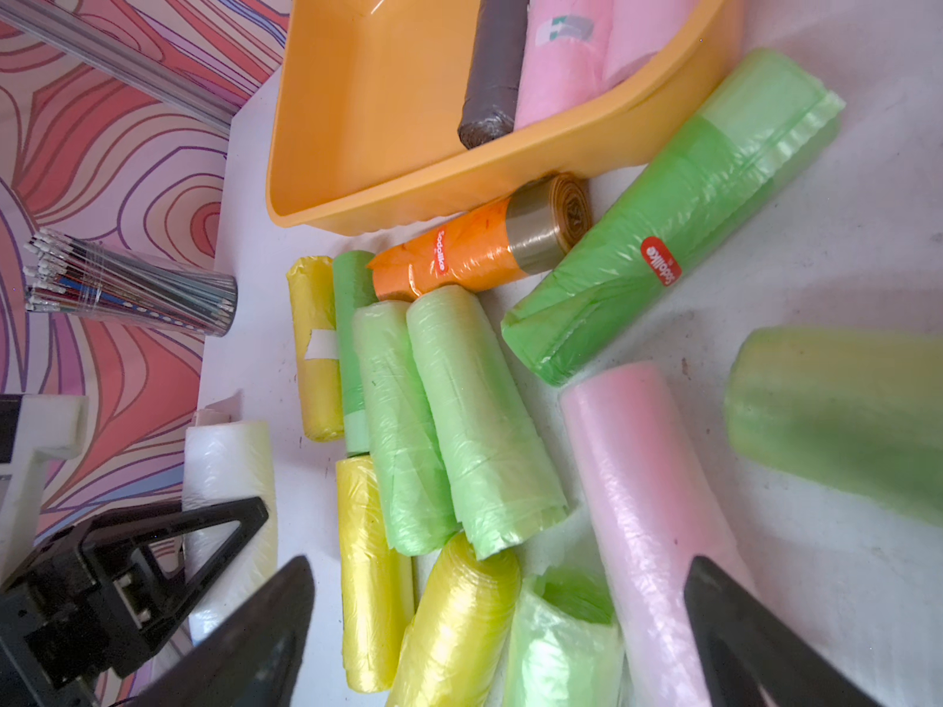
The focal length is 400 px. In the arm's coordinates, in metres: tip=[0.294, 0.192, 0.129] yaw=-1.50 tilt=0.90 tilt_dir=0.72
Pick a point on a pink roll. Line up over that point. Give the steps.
Pink roll: at (636, 489)
Spot straight below the gripper: (619, 529)
Gap right in the picture ≈ 0.008 m
Gap up in the picture ≈ 0.013 m
Picture right, in the arm's axes = (cos(yaw), sin(yaw)) = (cos(-1.50), sin(-1.50)) = (0.071, -0.997)
Picture up, in the arm's axes = (-sin(yaw), cos(yaw)) = (0.997, 0.071)
Move = gap right × picture right + gap up × picture up = 0.008 × (0.071, -0.997) + 0.013 × (0.997, 0.071) = (0.014, -0.007) m
New position = tip + move = (0.294, 0.192) + (0.014, -0.007) = (0.308, 0.185) m
Distance to move = √(0.014² + (-0.007)²) = 0.016 m
Lined up before moving (within 0.02 m)? 0.016 < 0.02, so yes
